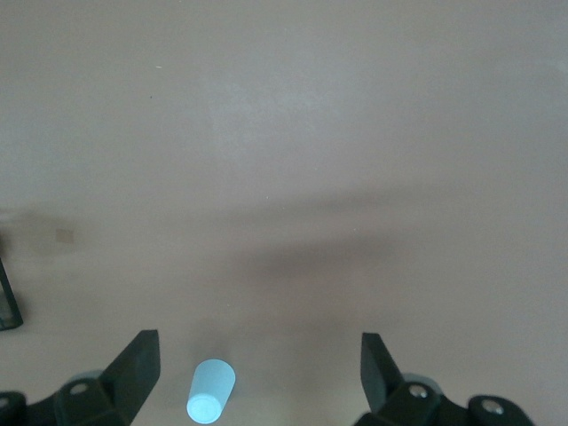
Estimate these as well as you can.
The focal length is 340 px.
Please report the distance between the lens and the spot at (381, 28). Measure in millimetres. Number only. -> 515
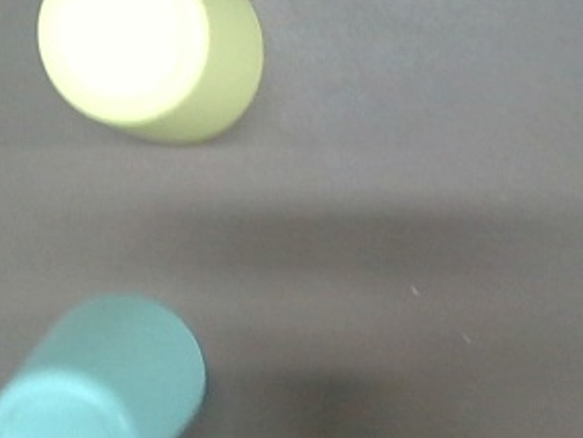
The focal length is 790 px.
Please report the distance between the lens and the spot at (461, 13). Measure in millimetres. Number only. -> 329
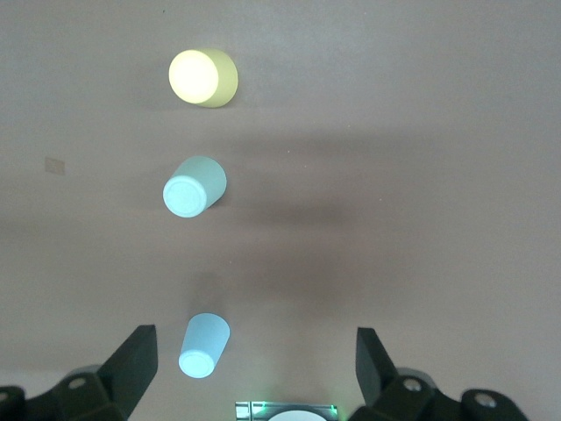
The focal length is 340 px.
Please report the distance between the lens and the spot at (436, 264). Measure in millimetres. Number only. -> 538
